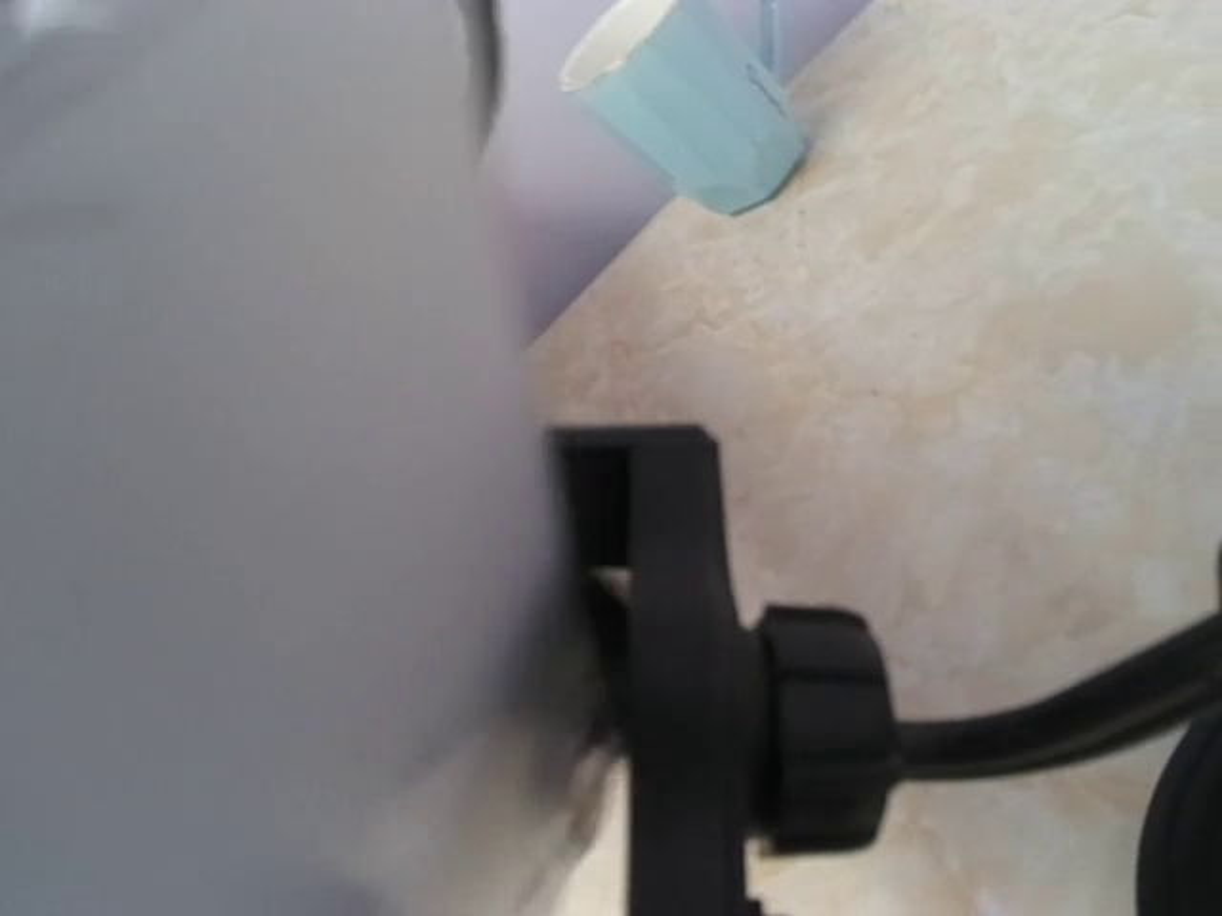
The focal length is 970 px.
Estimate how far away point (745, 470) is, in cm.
38.7
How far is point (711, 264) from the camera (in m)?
0.495
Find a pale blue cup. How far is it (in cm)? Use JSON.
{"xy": [659, 71], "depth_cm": 42.2}
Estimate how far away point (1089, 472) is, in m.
0.270
